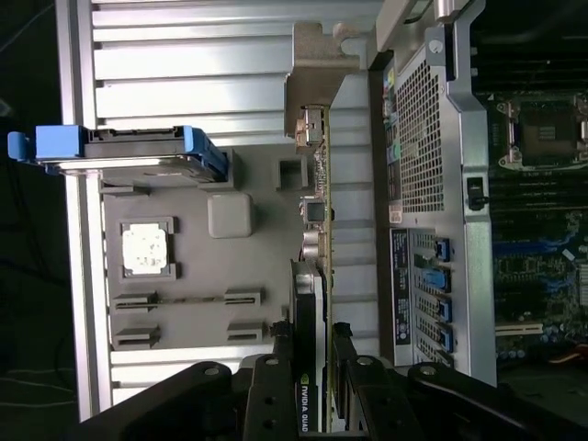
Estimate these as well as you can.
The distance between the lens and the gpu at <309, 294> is 142 mm.
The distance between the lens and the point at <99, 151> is 226 mm.
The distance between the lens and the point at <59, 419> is 1224 mm.
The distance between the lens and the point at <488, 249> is 217 mm.
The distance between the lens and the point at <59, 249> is 1178 mm.
